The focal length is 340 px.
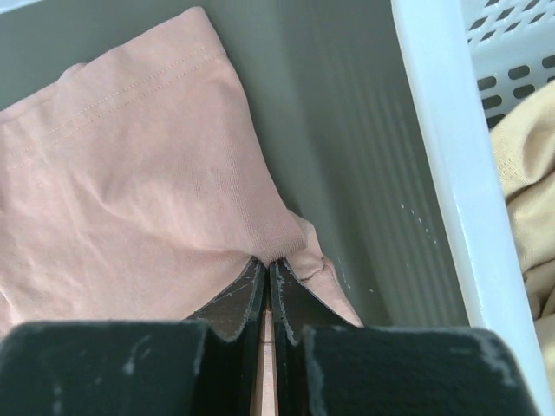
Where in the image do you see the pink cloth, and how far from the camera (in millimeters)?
(155, 173), 167 millimeters

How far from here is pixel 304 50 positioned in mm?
172

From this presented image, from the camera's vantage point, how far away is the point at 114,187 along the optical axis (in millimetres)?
170

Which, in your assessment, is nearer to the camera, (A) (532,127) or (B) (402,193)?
(A) (532,127)

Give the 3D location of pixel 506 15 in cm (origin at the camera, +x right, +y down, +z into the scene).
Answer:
(10.1, -8.7, 14.9)

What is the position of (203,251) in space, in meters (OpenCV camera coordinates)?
(-0.036, 0.020, 0.167)

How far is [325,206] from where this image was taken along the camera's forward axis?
0.182 m

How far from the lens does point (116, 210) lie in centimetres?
17.2

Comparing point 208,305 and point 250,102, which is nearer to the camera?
point 208,305

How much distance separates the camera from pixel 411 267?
0.184 metres

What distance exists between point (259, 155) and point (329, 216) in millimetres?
50

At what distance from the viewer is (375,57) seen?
0.561ft

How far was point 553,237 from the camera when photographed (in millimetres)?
153

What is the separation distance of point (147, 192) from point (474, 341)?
0.160 m

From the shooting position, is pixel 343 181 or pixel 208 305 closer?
pixel 208 305

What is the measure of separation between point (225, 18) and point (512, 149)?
0.151 meters

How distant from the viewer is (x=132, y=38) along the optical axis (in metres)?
0.176

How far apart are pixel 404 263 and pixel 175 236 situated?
0.122 m
